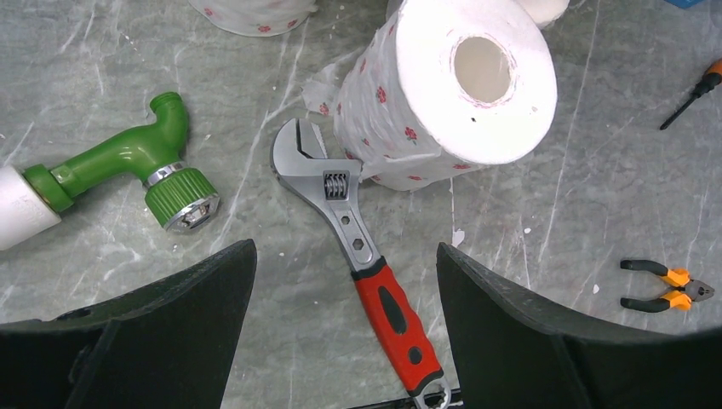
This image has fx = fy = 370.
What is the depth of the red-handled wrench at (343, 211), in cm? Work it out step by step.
Real size: about 23.1 cm
Opposite edges: (289, 121), (443, 374)
Size in the image = sqrt((443 - 289)^2 + (374 - 121)^2) = 296 px
Depth = focal length * real size / size in the image = 370 * 23.1 / 296 = 28.9 cm
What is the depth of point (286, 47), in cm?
28.7
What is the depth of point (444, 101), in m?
0.20
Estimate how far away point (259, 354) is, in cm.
25.9
